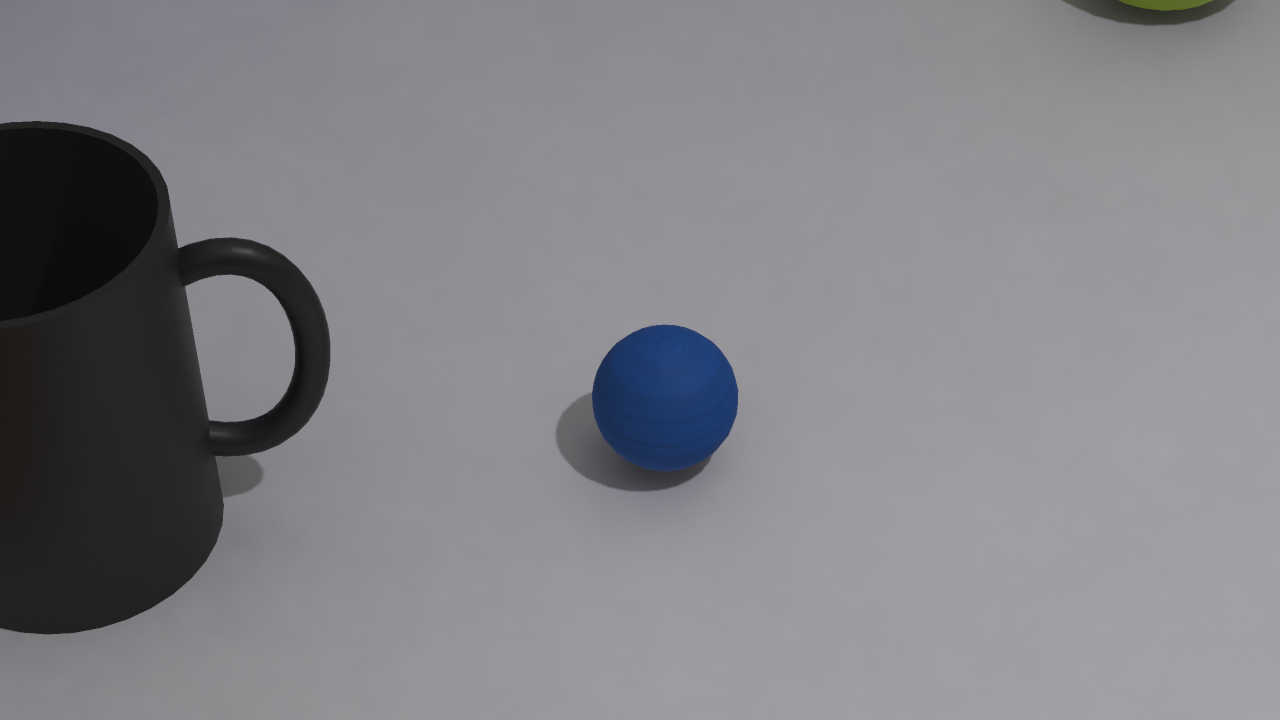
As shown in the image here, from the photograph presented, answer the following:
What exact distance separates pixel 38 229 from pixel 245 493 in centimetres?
9.8

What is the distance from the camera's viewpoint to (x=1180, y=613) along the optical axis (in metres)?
0.682

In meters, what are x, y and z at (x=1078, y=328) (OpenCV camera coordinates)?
(0.138, -0.010, 0.769)

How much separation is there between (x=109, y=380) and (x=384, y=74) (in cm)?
26.9

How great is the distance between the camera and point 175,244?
2.116 ft

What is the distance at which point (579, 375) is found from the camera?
0.755 meters

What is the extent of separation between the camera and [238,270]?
65.1 cm

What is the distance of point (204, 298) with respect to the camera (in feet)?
2.571

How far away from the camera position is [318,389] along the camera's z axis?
0.685 meters

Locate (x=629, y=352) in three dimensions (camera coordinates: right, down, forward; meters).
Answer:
(-0.003, -0.002, 0.703)

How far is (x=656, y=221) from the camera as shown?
810 millimetres

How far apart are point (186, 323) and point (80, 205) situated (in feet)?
0.172

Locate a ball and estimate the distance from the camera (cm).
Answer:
[665,398], 69.5 cm

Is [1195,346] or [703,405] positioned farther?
[1195,346]

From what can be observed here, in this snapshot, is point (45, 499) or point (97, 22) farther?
point (97, 22)

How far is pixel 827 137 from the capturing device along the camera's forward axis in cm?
84.3

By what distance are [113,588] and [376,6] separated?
0.304m

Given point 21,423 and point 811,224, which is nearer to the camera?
point 21,423
